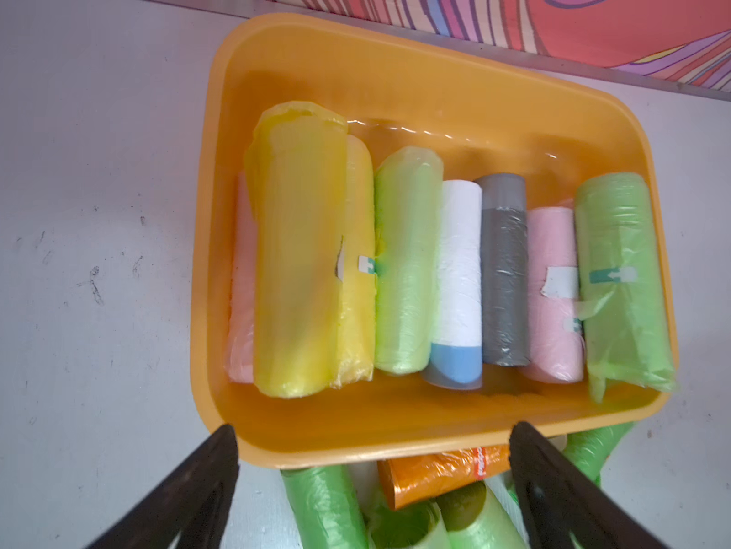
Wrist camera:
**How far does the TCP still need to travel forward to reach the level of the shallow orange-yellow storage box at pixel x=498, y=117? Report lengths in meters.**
0.235 meters

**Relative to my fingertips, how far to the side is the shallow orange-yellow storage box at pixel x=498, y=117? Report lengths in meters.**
0.113 meters to the right

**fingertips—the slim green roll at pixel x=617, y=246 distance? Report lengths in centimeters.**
23.0 centimeters

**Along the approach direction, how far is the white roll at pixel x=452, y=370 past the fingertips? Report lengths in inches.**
4.1 inches

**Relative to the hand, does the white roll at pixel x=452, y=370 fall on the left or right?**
right

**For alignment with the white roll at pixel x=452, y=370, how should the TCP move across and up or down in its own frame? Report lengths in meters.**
0.059 meters to the right; 0.071 meters down

